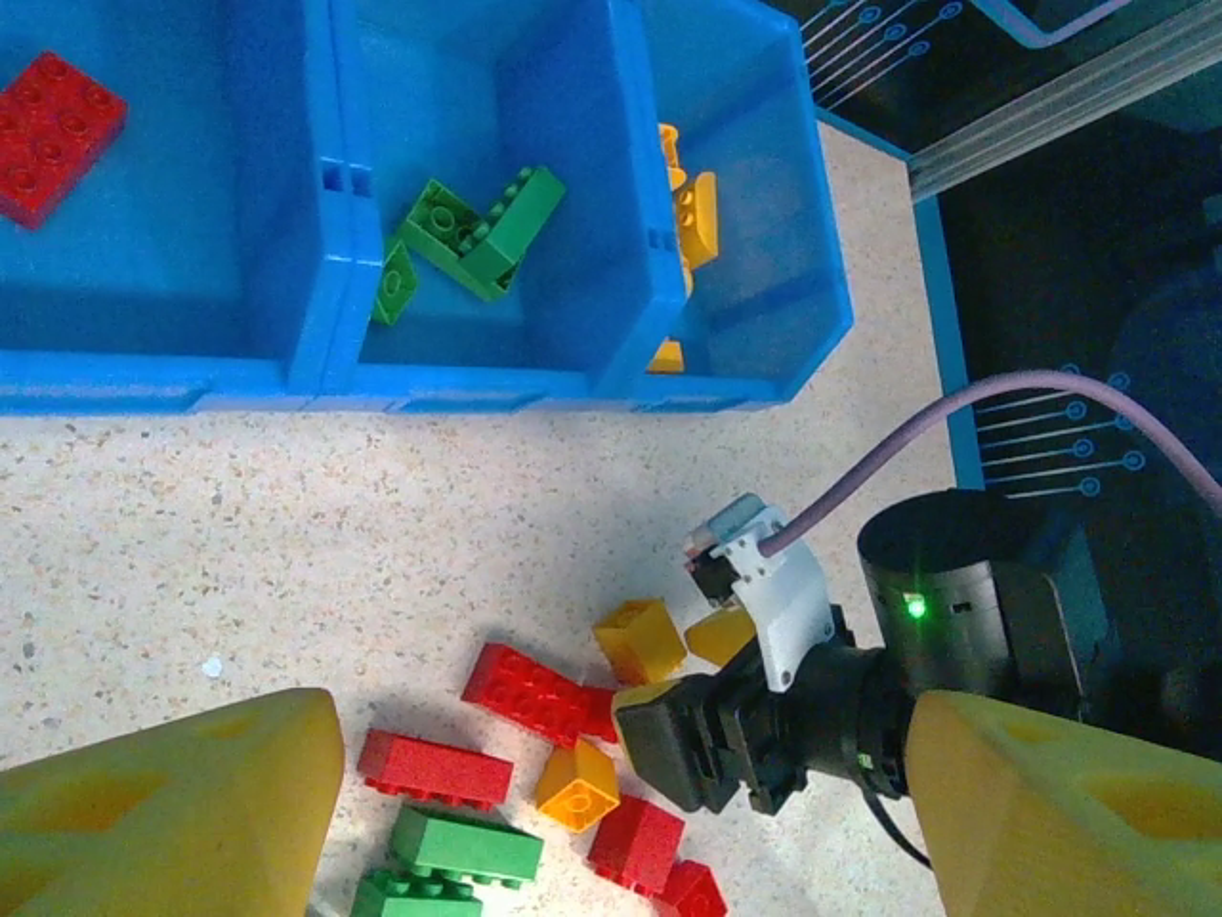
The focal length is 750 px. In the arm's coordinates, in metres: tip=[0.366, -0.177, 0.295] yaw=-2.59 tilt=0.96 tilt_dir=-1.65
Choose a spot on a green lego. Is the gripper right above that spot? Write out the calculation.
Green lego: at (440, 845)
Spot straight below the gripper: (191, 671)
Gap right in the image ~ 0.102 m
Gap up in the image ~ -0.075 m
Image right, in the arm's axes = (cos(yaw), sin(yaw)) = (cos(-2.59), sin(-2.59)) = (-0.852, -0.524)
Image up, in the arm's axes = (-sin(yaw), cos(yaw)) = (0.524, -0.852)
Move = gap right * image right + gap up * image up = 0.102 * (-0.852, -0.524) + (-0.075) * (0.524, -0.852) = (-0.126, 0.010) m
Goal = tip + move = (0.366, -0.177) + (-0.126, 0.010) = (0.240, -0.167) m
Distance to move = sqrt((-0.126)**2 + 0.010**2) = 0.126 m
Lined up (within 0.02 m)? 0.126 >= 0.02, so no
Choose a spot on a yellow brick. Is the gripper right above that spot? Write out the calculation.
Yellow brick: at (579, 788)
Spot straight below the gripper: (191, 671)
Gap right in the image ~ 0.183 m
Gap up in the image ~ -0.060 m
Image right, in the arm's axes = (cos(yaw), sin(yaw)) = (cos(-2.59), sin(-2.59)) = (-0.852, -0.524)
Image up, in the arm's axes = (-sin(yaw), cos(yaw)) = (0.524, -0.852)
Move = gap right * image right + gap up * image up = 0.183 * (-0.852, -0.524) + (-0.060) * (0.524, -0.852) = (-0.187, -0.045) m
Goal = tip + move = (0.366, -0.177) + (-0.187, -0.045) = (0.179, -0.222) m
Distance to move = sqrt((-0.187)**2 + (-0.045)**2) = 0.192 m
Lined up (within 0.02 m)? 0.192 >= 0.02, so no
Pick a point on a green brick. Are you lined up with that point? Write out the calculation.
Green brick: at (396, 285)
Spot straight below the gripper: (191, 671)
Gap right in the image ~ 0.063 m
Gap up in the image ~ 0.185 m
Image right, in the arm's axes = (cos(yaw), sin(yaw)) = (cos(-2.59), sin(-2.59)) = (-0.852, -0.524)
Image up, in the arm's axes = (-sin(yaw), cos(yaw)) = (0.524, -0.852)
Move = gap right * image right + gap up * image up = 0.063 * (-0.852, -0.524) + 0.185 * (0.524, -0.852) = (0.043, -0.191) m
Goal = tip + move = (0.366, -0.177) + (0.043, -0.191) = (0.409, -0.368) m
Distance to move = sqrt(0.043**2 + (-0.191)**2) = 0.196 m
Lined up (within 0.02 m)? 0.196 >= 0.02, so no
